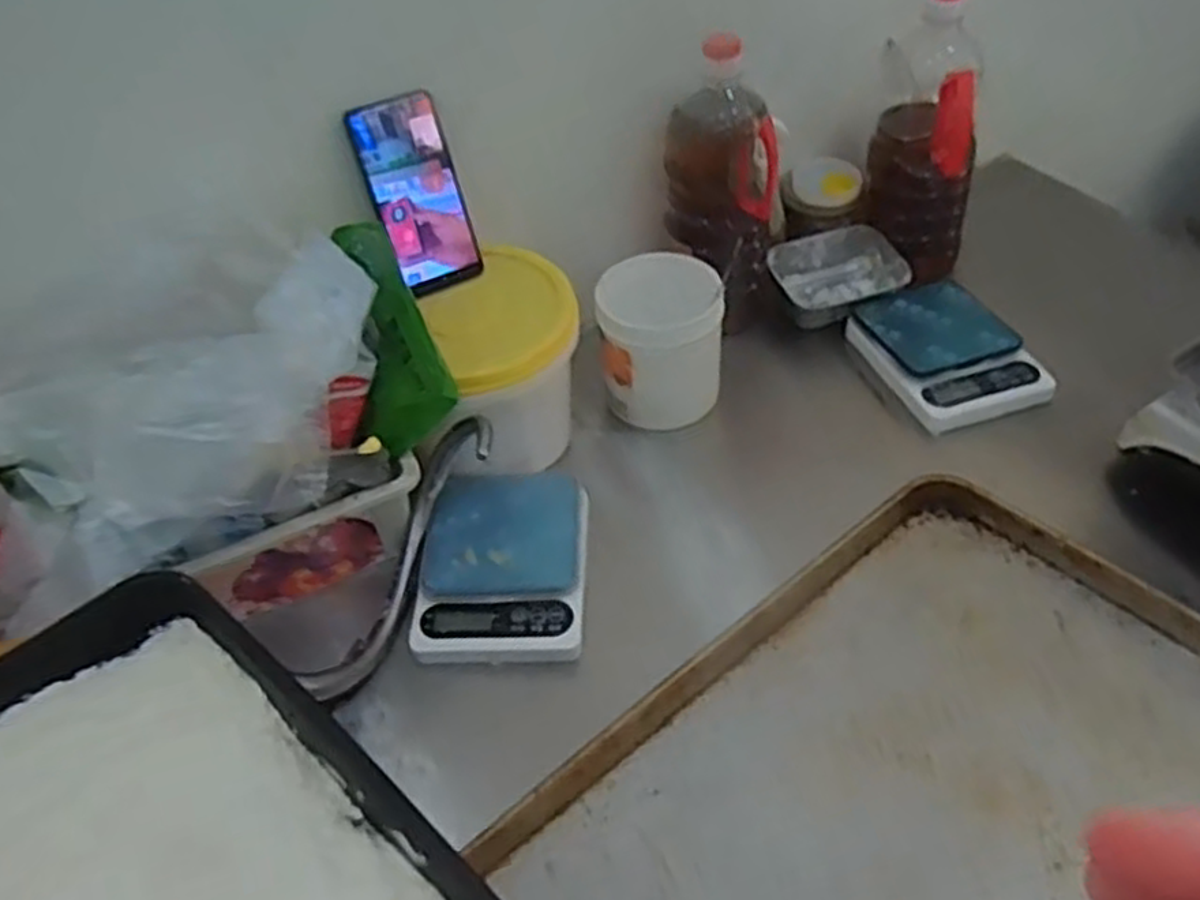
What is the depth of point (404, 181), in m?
0.806
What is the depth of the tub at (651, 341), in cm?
89.0
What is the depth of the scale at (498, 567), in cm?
79.8
